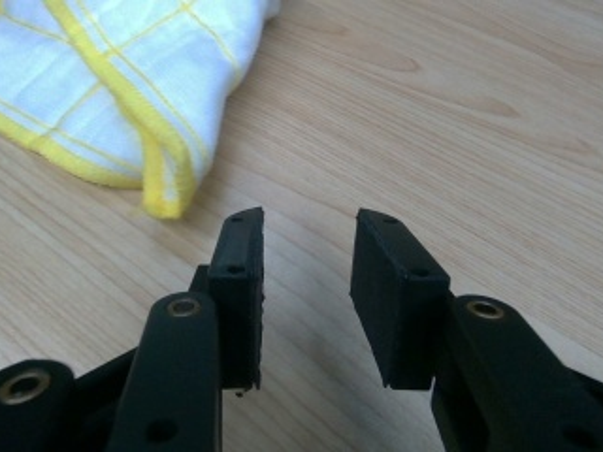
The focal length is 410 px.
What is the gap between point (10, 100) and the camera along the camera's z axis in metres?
0.158

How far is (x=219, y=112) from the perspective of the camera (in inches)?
5.60

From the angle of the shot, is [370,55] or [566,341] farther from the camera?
[370,55]

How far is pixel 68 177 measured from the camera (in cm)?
15.0

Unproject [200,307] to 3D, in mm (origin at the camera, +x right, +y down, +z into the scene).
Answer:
(-17, 14, 69)

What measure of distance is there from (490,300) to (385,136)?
11.8 cm

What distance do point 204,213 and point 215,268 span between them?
0.255 ft

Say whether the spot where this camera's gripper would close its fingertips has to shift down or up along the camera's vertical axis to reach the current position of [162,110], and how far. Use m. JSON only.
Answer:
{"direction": "up", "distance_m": 0.045}

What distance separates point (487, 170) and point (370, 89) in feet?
0.208

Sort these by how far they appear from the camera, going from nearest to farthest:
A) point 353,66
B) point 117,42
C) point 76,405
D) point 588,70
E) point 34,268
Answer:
point 76,405 < point 34,268 < point 117,42 < point 353,66 < point 588,70

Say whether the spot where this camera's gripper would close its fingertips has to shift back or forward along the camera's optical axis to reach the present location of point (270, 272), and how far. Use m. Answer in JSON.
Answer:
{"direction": "forward", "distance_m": 0.029}

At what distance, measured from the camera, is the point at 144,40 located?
0.495 ft

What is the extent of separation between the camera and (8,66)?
165mm

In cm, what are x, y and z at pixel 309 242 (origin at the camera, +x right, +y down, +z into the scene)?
(0.3, 0.6, 15.0)

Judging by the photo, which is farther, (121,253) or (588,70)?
(588,70)

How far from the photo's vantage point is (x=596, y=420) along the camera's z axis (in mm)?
50

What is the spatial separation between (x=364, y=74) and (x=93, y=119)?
0.124m

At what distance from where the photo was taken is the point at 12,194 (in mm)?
143

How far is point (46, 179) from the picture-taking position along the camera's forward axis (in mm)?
148

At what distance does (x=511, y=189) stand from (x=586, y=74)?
0.098m

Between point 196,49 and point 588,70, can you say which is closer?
point 196,49

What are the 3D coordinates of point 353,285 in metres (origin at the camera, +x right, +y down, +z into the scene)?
(0.014, 0.016, 0.115)

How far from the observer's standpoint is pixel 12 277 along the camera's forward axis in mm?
128

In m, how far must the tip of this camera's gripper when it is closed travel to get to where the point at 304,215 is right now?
0.044

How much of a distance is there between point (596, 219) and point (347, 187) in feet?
0.331

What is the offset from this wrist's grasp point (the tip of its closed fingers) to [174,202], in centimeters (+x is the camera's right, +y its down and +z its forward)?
(-4.1, -1.4, 1.9)

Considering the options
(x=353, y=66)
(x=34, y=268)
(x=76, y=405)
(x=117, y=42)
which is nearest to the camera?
(x=76, y=405)
